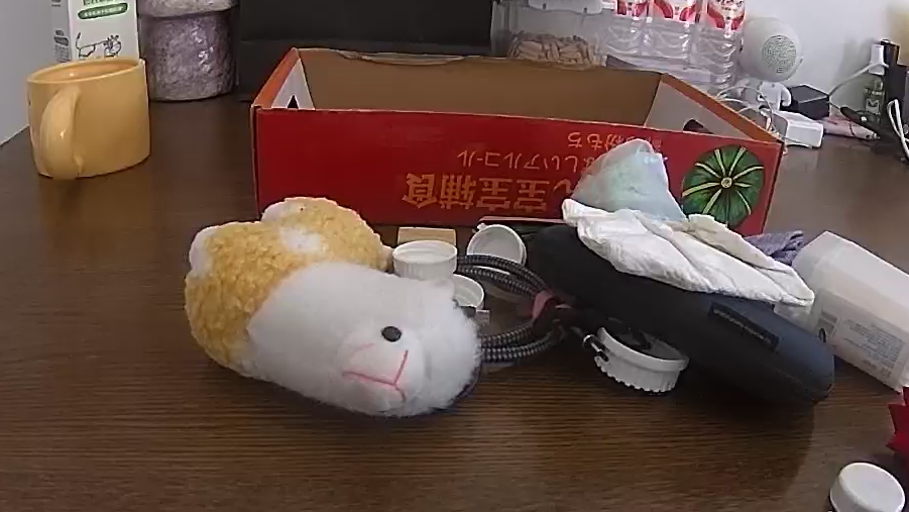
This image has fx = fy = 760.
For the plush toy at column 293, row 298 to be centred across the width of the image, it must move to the right.
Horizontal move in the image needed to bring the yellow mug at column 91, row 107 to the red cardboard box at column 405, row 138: right.
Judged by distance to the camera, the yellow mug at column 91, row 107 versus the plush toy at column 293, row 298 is farther.
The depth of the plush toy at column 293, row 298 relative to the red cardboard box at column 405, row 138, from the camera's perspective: closer.
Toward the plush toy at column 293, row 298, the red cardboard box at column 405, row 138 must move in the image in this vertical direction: down.
